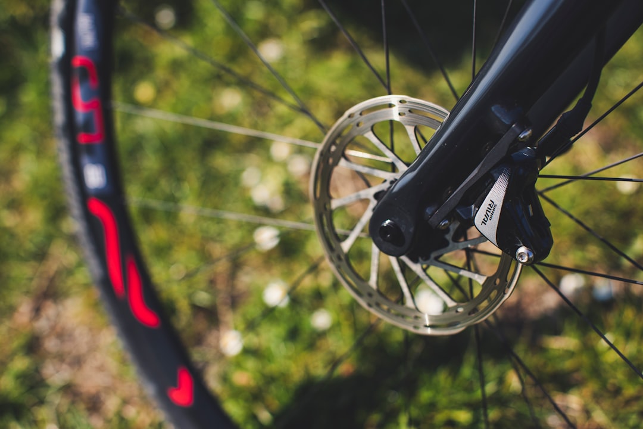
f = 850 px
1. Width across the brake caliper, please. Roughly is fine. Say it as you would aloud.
Forty millimetres.
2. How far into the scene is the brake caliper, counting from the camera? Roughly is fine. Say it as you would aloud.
Five hundred seven millimetres.
